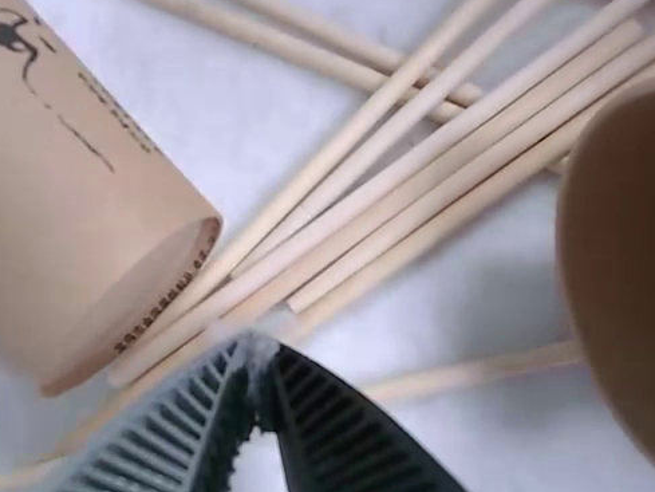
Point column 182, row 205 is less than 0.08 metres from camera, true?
no
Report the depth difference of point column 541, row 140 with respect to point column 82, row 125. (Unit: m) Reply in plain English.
Close to 0.037 metres.
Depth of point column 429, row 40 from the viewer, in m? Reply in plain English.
It's about 0.158 metres away.
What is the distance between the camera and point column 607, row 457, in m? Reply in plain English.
That's 0.140 metres.
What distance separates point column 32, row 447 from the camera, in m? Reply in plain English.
Looks like 0.148 metres.
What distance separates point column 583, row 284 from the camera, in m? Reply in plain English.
0.130 metres from the camera.
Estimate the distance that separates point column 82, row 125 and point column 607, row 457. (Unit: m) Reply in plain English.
Around 0.132 metres, point to point.
